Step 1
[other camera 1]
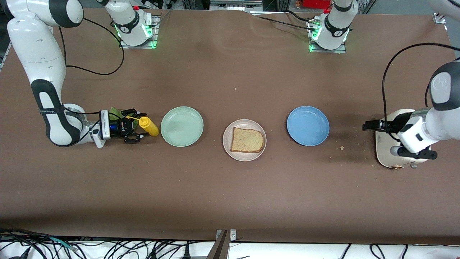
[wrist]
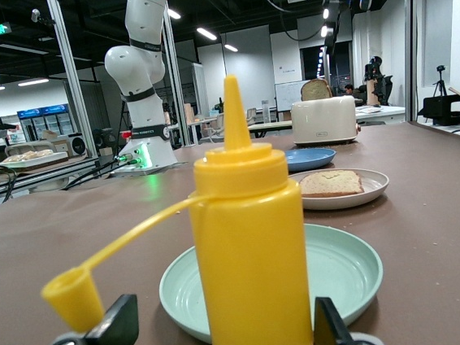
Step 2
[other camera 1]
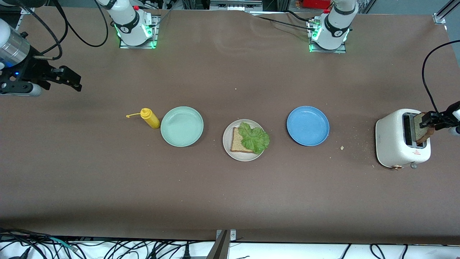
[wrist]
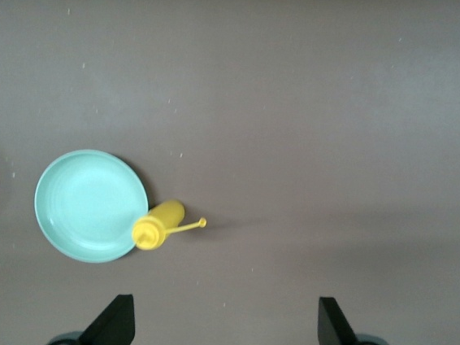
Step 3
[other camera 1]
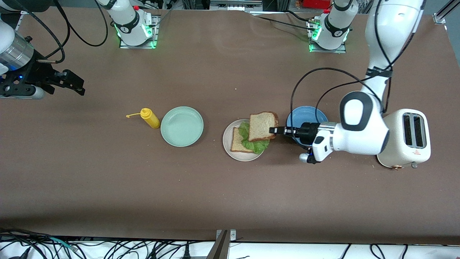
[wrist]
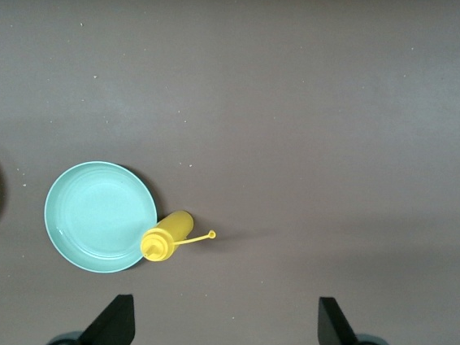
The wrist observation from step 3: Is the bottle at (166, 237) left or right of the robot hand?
Left

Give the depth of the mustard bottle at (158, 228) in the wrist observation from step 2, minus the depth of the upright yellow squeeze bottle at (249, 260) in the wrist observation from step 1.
12.4in

